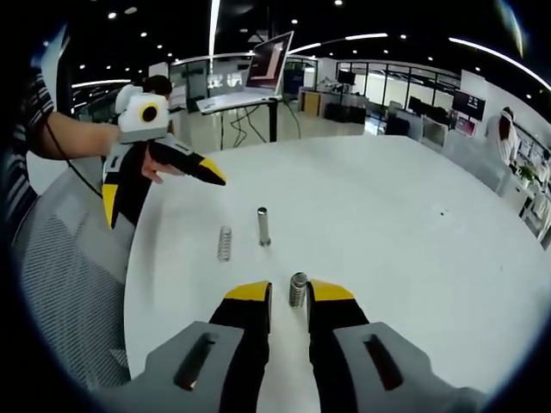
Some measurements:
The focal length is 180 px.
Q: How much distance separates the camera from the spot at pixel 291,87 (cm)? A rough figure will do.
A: Approximately 446 cm.
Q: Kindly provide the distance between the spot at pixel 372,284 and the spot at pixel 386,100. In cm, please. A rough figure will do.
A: 562 cm or so.
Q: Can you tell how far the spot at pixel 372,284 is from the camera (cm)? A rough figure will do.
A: The depth is 19 cm.
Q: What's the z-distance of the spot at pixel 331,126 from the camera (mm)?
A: It's 3777 mm away.
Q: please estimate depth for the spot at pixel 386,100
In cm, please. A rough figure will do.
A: Somewhere near 398 cm.
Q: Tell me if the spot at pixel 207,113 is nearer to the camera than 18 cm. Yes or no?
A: no
